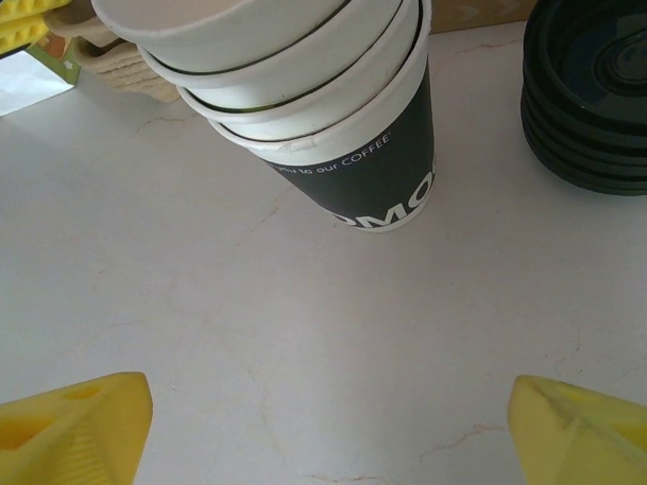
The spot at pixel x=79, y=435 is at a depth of 6.9 cm.
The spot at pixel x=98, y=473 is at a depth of 7.5 cm.
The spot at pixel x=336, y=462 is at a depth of 19.8 cm.
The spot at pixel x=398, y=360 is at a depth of 20.3 cm.
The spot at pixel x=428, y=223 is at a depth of 22.2 cm.
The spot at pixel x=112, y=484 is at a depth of 8.0 cm.
